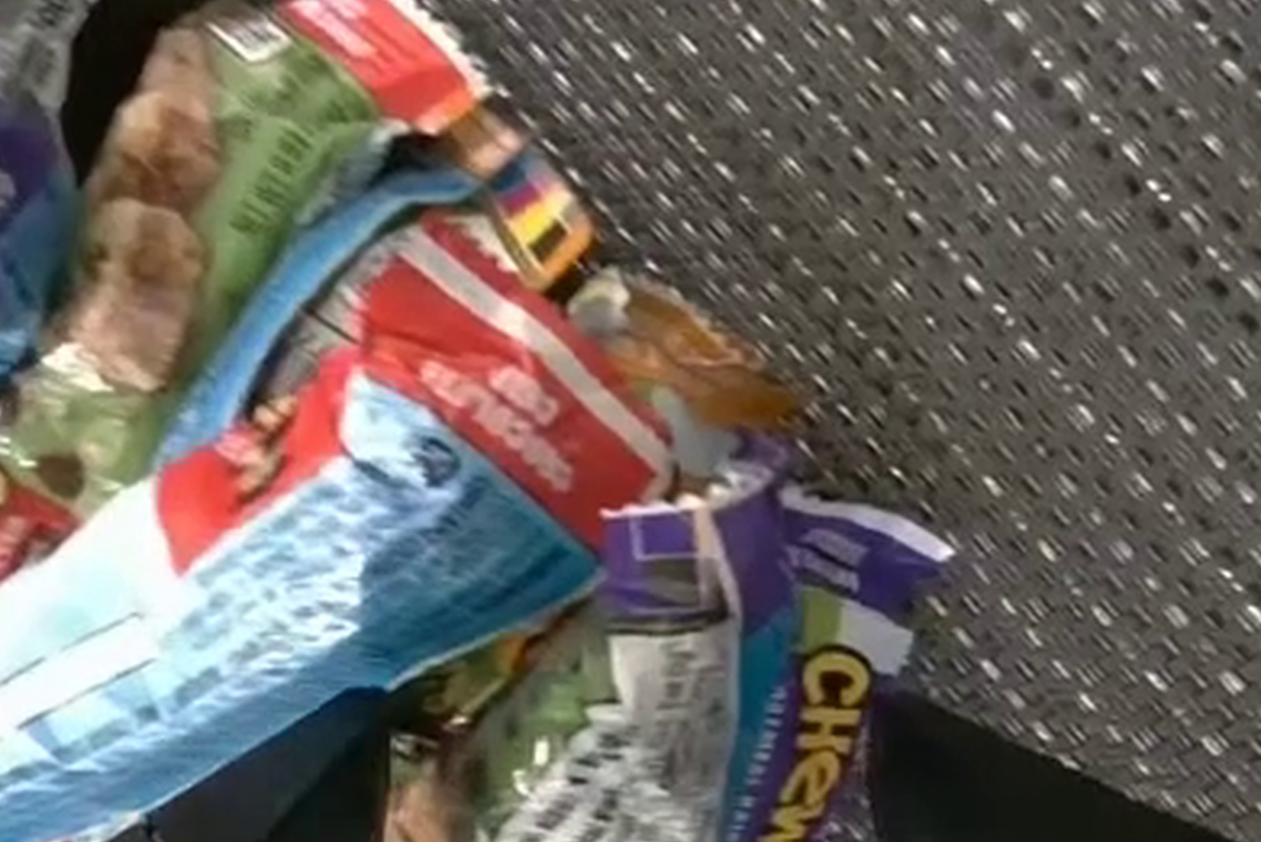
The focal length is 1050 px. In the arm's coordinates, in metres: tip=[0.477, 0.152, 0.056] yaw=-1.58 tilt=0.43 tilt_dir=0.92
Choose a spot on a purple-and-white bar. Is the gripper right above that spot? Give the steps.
Purple-and-white bar: pixel (736, 772)
Spot straight below the gripper: (631, 734)
Gap right in the picture ≈ 0.012 m
Gap up in the picture ≈ -0.001 m
Picture right, in the arm's axes = (cos(yaw), sin(yaw)) = (cos(-1.58), sin(-1.58)) = (-0.009, -1.000)
Picture up, in the arm's axes = (-sin(yaw), cos(yaw)) = (1.000, -0.009)
Move = gap right * picture right + gap up * picture up = 0.012 * (-0.009, -1.000) + (-0.001) * (1.000, -0.009) = (-0.001, -0.012) m
New position = tip + move = (0.477, 0.152) + (-0.001, -0.012) = (0.476, 0.140) m
Distance to move = sqrt((-0.001)^2 + (-0.012)^2) = 0.012 m
Lined up (within 0.02 m)? 0.012 < 0.02, so yes
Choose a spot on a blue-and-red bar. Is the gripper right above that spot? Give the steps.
Blue-and-red bar: pixel (208, 611)
Spot straight below the gripper: (631, 734)
Gap right in the picture ≈ -0.042 m
Gap up in the picture ≈ 0.013 m
Picture right, in the arm's axes = (cos(yaw), sin(yaw)) = (cos(-1.58), sin(-1.58)) = (-0.009, -1.000)
Picture up, in the arm's axes = (-sin(yaw), cos(yaw)) = (1.000, -0.009)
Move = gap right * picture right + gap up * picture up = -0.042 * (-0.009, -1.000) + 0.013 * (1.000, -0.009) = (0.013, 0.042) m
New position = tip + move = (0.477, 0.152) + (0.013, 0.042) = (0.490, 0.194) m
Distance to move = sqrt(0.013^2 + 0.042^2) = 0.044 m
Lined up (within 0.02 m)? 0.044 >= 0.02, so no
